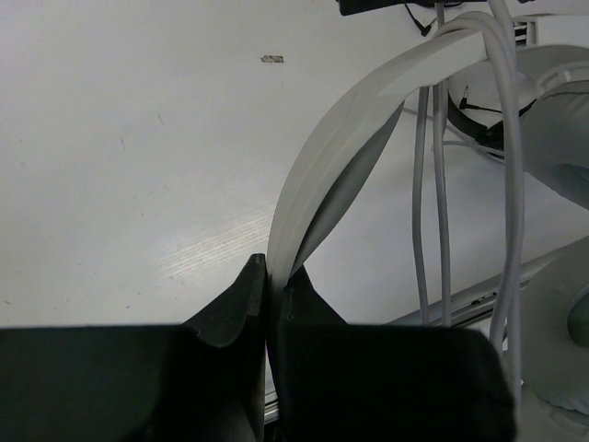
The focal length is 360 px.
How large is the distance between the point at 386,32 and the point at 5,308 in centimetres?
66.1

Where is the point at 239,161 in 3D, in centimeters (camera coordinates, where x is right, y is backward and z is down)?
(-7.4, -49.2, -8.5)

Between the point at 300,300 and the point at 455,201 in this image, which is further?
the point at 455,201

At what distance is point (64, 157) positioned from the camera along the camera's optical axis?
51.1cm

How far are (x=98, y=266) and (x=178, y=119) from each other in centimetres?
23.6

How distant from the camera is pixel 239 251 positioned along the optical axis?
492 mm

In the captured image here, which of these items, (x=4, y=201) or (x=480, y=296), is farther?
(x=4, y=201)

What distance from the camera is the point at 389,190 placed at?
47.5cm

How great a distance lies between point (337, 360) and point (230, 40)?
539 mm

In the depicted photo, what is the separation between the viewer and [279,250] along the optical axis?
0.113 meters

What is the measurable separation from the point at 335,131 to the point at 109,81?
0.514 metres

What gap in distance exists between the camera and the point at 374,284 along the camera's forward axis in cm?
47.7

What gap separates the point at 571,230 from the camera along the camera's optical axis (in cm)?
45.6

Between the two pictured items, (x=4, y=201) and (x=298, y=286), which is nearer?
(x=298, y=286)

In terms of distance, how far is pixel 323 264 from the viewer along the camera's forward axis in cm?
48.2

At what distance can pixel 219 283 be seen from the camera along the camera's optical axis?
0.494 m

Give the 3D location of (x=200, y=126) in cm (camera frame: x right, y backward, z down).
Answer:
(-13.0, -49.6, -13.4)
